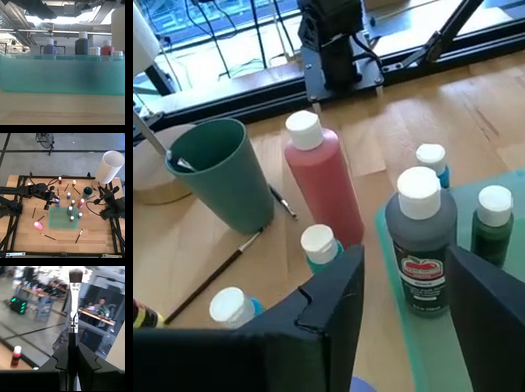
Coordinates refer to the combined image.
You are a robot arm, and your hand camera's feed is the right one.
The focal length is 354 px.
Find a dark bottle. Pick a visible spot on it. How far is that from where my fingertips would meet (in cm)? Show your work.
Where the fingertips would meet: at (404, 261), depth ~ 11.0 cm
Dark bottle: at (422, 245), depth ~ 23.4 cm
Forward = object depth - fingertip depth = 23.4 - 11.0 = 12.4 cm
Right of the fingertips ~ 2.3 cm
Down from the fingertips ~ 1.1 cm
Distance = sqrt(forward**2 + right**2 + down**2) = sqrt(12.4**2 + 2.3**2 + 1.1**2) = 12.7 cm
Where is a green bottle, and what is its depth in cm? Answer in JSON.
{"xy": [492, 222], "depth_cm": 28.6}
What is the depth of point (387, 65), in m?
0.620
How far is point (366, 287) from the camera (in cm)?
36.2
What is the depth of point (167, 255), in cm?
43.2
